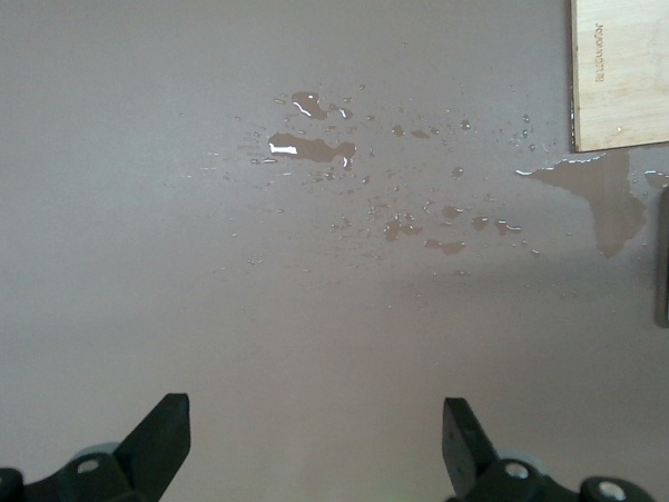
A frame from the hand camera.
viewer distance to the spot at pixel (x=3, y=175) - 0.610 m
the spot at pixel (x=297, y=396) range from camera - 0.648 m
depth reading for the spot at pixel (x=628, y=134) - 0.552 m
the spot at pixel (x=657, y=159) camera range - 0.569 m
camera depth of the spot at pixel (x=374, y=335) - 0.628 m
